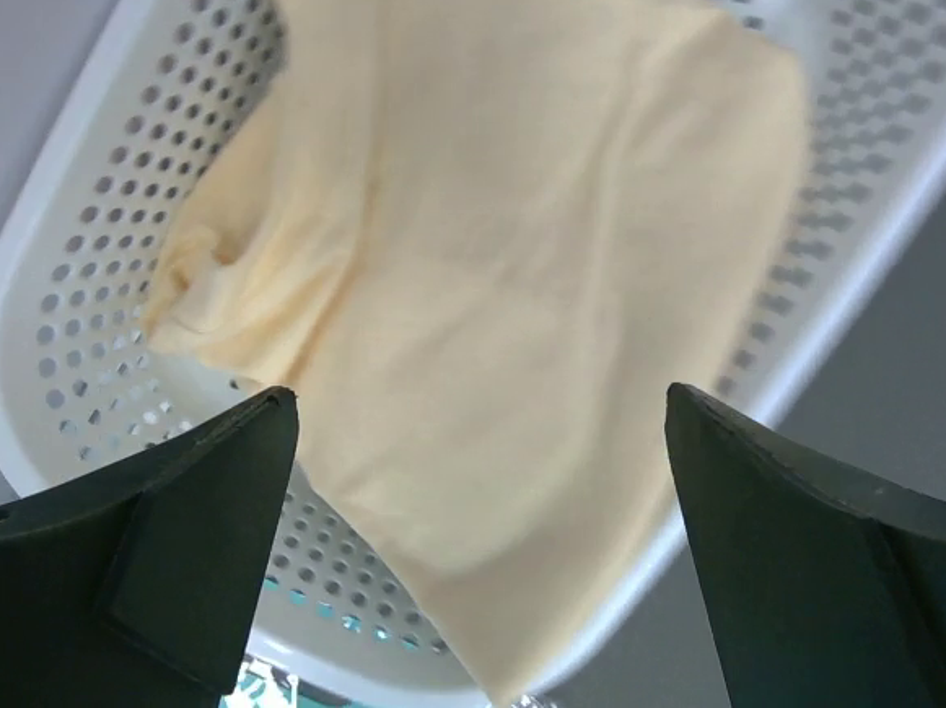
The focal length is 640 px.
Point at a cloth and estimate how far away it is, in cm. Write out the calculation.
Position in the image: (492, 218)
Endpoints: (210, 171), (713, 380)
Apparent size = sqrt((713 - 210)**2 + (380 - 171)**2) = 545 px
True size ~ 20.6 cm
Depth = focal length * true size / apparent size = 640 * 20.6 / 545 = 24.2 cm
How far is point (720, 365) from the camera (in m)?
0.23
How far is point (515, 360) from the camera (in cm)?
22.9
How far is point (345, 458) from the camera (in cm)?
24.6
